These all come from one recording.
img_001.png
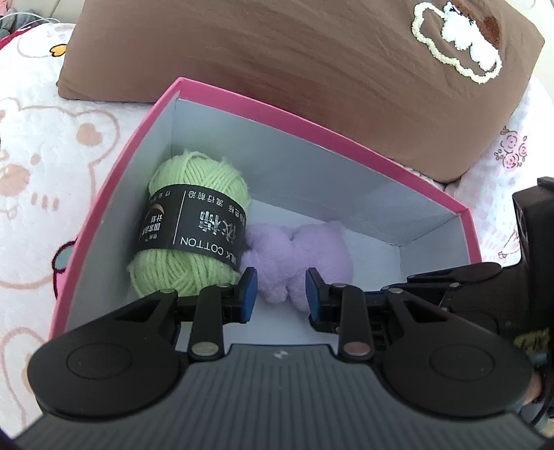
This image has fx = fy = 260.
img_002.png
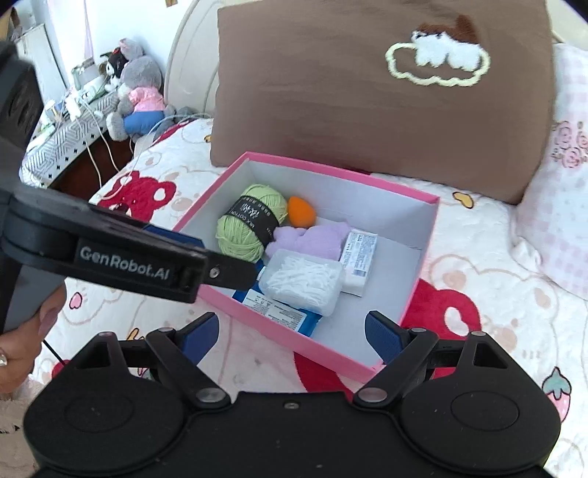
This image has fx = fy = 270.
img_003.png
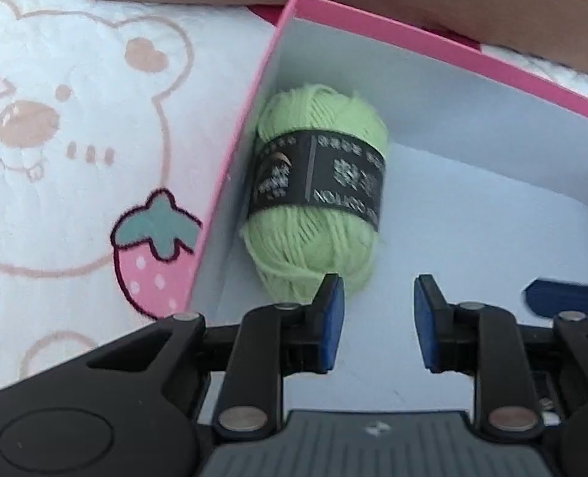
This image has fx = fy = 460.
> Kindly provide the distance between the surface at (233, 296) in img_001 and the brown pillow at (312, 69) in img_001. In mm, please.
233
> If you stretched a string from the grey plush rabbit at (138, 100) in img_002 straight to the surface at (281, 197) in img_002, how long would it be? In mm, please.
839
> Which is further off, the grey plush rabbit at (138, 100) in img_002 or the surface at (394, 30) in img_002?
grey plush rabbit at (138, 100) in img_002
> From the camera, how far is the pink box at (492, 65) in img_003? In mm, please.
219
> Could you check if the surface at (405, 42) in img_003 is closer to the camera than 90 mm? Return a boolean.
false
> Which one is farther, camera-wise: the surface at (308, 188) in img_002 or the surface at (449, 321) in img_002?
surface at (308, 188) in img_002
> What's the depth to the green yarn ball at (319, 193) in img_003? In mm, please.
212
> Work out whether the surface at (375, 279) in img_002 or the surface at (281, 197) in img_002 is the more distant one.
surface at (281, 197) in img_002
